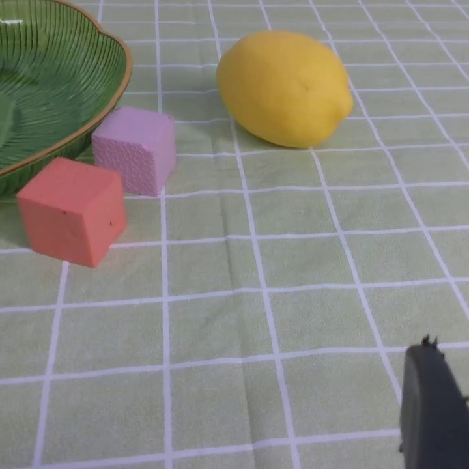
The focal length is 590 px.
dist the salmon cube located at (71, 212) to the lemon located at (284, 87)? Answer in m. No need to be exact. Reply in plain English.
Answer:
Straight-line distance, the salmon cube located at (71, 212) to the lemon located at (284, 87): 0.15 metres.
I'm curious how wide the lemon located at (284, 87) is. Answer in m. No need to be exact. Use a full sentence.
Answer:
The lemon located at (284, 87) has a width of 0.08 metres.
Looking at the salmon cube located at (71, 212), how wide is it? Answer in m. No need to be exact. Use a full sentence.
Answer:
The salmon cube located at (71, 212) has a width of 0.06 metres.
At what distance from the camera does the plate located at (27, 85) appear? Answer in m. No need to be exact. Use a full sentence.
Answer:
The distance from the camera to the plate located at (27, 85) is 0.42 metres.
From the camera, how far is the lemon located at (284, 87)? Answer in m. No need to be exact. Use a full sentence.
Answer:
The image puts the lemon located at (284, 87) at a depth of 0.35 metres.
